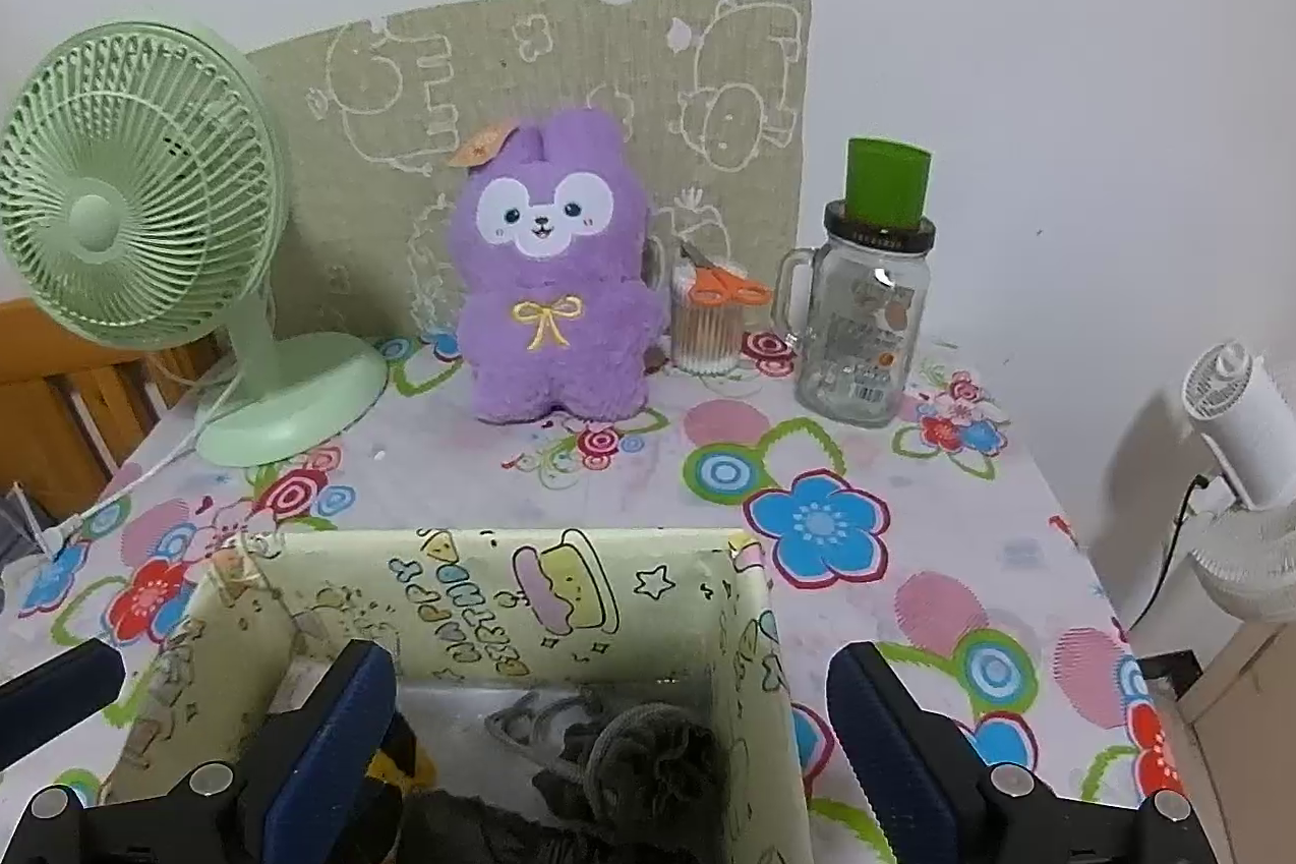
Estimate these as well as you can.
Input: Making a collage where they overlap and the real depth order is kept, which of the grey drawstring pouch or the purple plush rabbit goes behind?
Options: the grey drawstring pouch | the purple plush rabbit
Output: the purple plush rabbit
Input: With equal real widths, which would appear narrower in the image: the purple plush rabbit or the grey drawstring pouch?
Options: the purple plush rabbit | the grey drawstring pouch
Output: the purple plush rabbit
